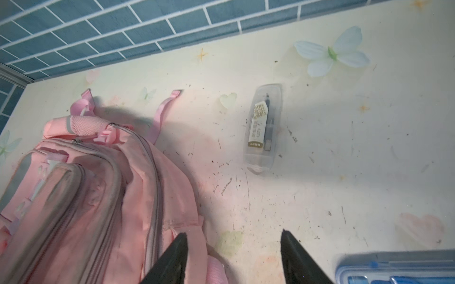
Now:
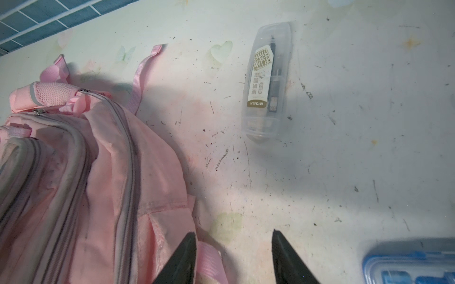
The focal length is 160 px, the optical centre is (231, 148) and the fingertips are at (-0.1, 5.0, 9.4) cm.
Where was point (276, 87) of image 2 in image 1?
[270, 132]
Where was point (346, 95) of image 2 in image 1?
[321, 142]
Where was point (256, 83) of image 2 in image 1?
[255, 128]
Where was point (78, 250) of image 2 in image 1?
[112, 257]
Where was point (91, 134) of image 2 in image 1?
[127, 163]
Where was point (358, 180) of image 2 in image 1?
[331, 206]
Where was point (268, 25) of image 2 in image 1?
[264, 85]
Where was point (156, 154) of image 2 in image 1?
[174, 180]
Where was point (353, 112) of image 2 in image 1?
[326, 154]
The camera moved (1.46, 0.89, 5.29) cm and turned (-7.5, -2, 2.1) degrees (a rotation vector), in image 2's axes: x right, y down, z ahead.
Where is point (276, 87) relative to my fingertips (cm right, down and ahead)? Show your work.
Match in image 1: (270, 132)
Lens distortion: small, but non-square pixels can throw off triangulation
Estimated depth ≈ 18.0 cm
Right of the camera ≈ 5.1 cm
Down from the camera ≈ -6.4 cm
From the fingertips = (right, down, depth) - fingertips = (5.1, -6.4, 18.0) - (-0.1, 5.0, 9.4) = (5.2, -11.4, 8.6) cm
Between the fingers? no
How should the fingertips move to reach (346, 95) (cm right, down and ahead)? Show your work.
Match in image 1: (321, 142)
Lens distortion: small, but non-square pixels can throw off triangulation
Estimated depth ≈ 16.9 cm
Right of the camera ≈ 12.1 cm
Down from the camera ≈ -5.2 cm
From the fingertips = (right, down, depth) - fingertips = (12.1, -5.2, 16.9) - (-0.1, 5.0, 9.4) = (12.2, -10.2, 7.5) cm
Between the fingers? no
